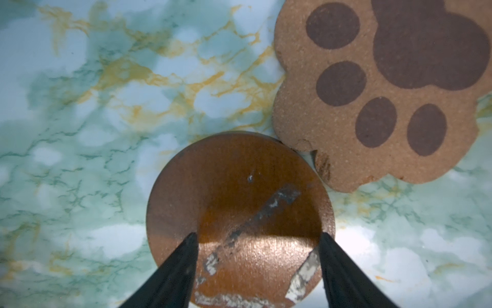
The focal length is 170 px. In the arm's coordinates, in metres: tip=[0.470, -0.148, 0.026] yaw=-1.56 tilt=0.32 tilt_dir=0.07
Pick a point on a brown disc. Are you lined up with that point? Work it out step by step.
Brown disc: pixel (239, 202)
Spot straight below the gripper: (254, 238)
Error right in the picture ≈ -0.008 m
Error up in the picture ≈ 0.020 m
Picture right, in the arm's axes = (cos(yaw), sin(yaw)) = (cos(-1.56), sin(-1.56)) = (0.011, -1.000)
Picture up, in the arm's axes = (-sin(yaw), cos(yaw)) = (1.000, 0.011)
Move = error right × picture right + error up × picture up = -0.008 × (0.011, -1.000) + 0.020 × (1.000, 0.011) = (0.020, 0.008) m
Goal = tip + move = (0.470, -0.148) + (0.020, 0.008) = (0.490, -0.140) m
Distance to move = √(0.020² + 0.008²) = 0.022 m
Lined up (within 0.02 m)? 0.022 ≥ 0.02, so no
